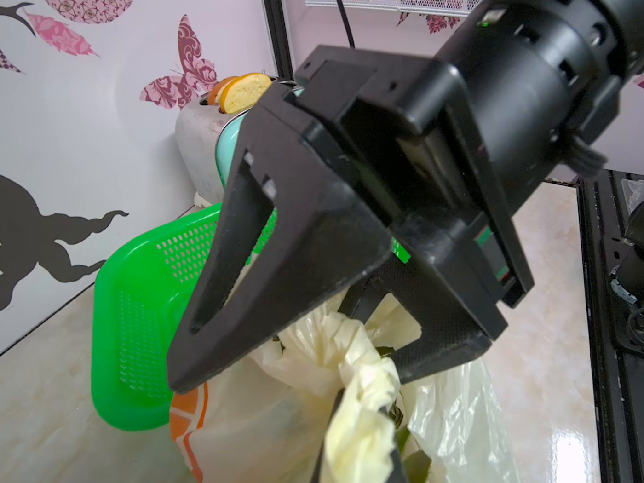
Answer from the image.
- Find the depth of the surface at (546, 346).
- About 361 millimetres from the camera.
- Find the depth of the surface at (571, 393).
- About 321 millimetres from the camera.
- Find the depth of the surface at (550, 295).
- About 408 millimetres from the camera.
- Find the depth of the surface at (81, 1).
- About 478 millimetres from the camera.
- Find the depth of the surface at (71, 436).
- About 377 millimetres from the camera.
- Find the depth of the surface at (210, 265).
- About 98 millimetres from the camera.
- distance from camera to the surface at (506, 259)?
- Somewhere near 84 millimetres.
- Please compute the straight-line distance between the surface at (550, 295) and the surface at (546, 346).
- 82 millimetres or so.
